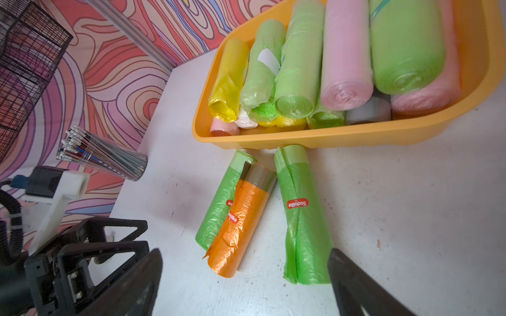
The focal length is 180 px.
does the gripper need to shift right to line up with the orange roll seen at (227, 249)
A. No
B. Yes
A. No
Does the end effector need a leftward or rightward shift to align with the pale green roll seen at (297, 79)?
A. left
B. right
B. right
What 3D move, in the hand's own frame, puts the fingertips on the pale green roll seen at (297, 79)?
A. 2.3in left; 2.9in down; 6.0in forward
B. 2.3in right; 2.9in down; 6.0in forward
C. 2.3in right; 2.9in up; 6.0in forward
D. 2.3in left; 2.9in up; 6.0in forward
C. 2.3in right; 2.9in up; 6.0in forward
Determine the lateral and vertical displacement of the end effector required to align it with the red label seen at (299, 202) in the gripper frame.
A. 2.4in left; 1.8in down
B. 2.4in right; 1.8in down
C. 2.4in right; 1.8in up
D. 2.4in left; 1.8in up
B. 2.4in right; 1.8in down
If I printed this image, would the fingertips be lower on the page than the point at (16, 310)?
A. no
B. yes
A. no
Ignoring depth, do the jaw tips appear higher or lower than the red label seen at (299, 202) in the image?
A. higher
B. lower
B. lower
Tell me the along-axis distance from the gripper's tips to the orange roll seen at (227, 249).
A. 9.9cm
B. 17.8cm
A. 9.9cm
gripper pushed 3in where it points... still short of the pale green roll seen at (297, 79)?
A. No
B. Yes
B. Yes
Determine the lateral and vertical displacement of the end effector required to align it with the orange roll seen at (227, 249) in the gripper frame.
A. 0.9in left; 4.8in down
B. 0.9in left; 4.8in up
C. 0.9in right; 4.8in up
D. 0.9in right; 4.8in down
A. 0.9in left; 4.8in down
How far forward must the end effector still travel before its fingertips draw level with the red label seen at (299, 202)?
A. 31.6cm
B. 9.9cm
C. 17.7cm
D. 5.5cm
B. 9.9cm
